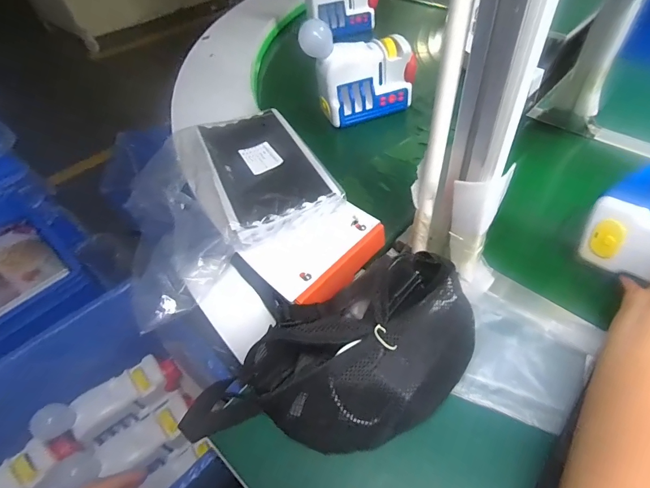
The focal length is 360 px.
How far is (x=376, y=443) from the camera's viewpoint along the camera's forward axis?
0.358m

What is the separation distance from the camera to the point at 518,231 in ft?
2.867

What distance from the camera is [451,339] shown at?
1.228 feet

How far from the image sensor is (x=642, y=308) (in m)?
0.328

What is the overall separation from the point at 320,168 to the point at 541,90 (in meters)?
0.598

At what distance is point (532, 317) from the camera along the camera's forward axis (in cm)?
42.1

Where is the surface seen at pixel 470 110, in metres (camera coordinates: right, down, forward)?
(0.139, -0.127, 0.331)

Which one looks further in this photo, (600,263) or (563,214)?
(563,214)

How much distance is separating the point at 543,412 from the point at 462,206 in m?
0.237

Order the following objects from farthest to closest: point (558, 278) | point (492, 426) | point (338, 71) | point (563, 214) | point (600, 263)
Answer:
point (563, 214) → point (338, 71) → point (558, 278) → point (600, 263) → point (492, 426)

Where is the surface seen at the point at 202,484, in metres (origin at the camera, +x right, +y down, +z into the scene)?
(-0.168, 0.340, 0.538)

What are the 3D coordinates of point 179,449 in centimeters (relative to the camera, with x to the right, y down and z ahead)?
(-28.2, 40.7, 75.9)

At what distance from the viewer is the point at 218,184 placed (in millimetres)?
547

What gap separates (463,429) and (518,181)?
0.647 metres

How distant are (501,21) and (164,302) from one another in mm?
458

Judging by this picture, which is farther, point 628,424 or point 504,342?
point 504,342

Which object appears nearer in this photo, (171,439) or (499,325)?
(499,325)

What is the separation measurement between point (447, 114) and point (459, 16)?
87 mm

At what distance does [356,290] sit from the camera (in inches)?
17.91

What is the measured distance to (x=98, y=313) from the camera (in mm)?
793

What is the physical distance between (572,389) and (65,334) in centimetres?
86.7

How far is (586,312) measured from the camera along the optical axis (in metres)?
0.468

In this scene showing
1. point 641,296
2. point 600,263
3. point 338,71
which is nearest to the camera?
point 641,296
